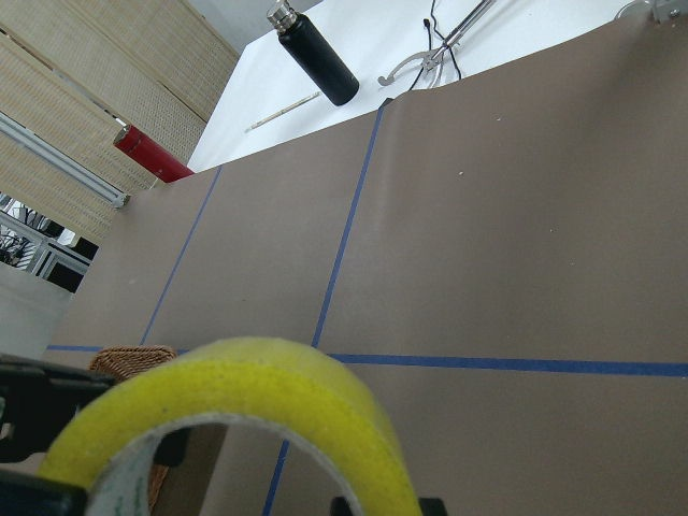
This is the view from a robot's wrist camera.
Operator: Distance of the spot at (304, 438) from camera < 2 inches? Reply YES or NO.
Robot: NO
Operator: Could you check if the spot at (190, 404) is closer to the camera than 7 inches? Reply YES or NO.
Robot: YES
Operator: Please report the distance between the lens and the spot at (72, 484).
Robot: 5.3 inches
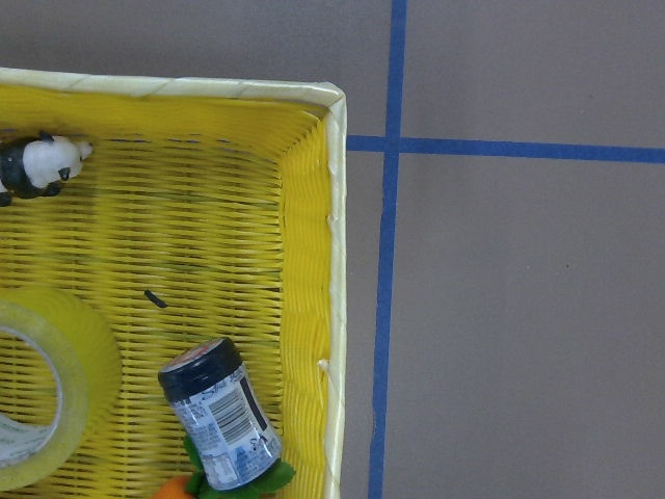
Operator: Distance of the spot at (602, 236) from camera < 19 inches? Reply YES or NO.
Robot: YES
Operator: Could you check if the spot at (296, 426) is closer to the camera than 7 inches? Reply YES or NO.
Robot: NO
Operator: Please report the distance between the lens and the spot at (180, 162).
Robot: 12.1 inches
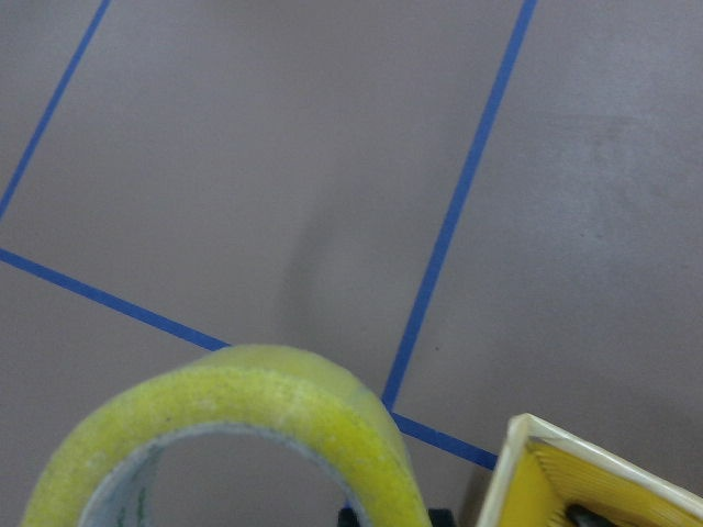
Operator: Distance of the spot at (102, 226) from camera < 22 inches? Reply YES or NO.
Robot: YES
Operator: Could you check if the spot at (52, 192) is closer to the camera than 8 inches? Reply YES or NO.
Robot: NO
Operator: Please report the distance between the lens and the spot at (532, 352).
Robot: 13.5 inches
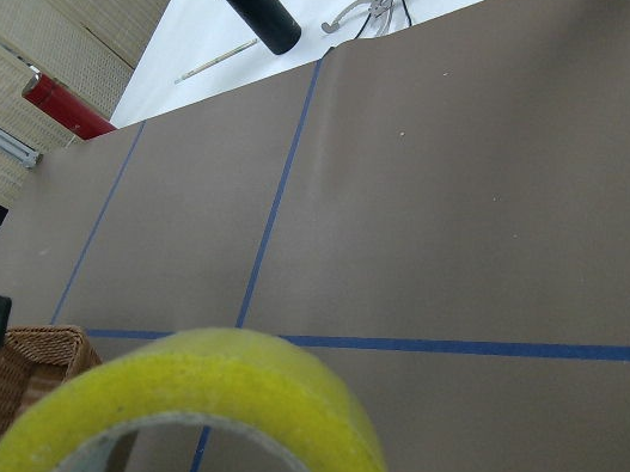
Operator: Distance of the spot at (588, 357) from camera < 30 inches? Reply YES or NO.
Robot: YES
Operator: Could you check if the spot at (519, 287) is closer to the camera than 7 inches? Reply YES or NO.
Robot: NO
Operator: Please report the distance between the lens and the spot at (517, 279).
Robot: 16.9 inches
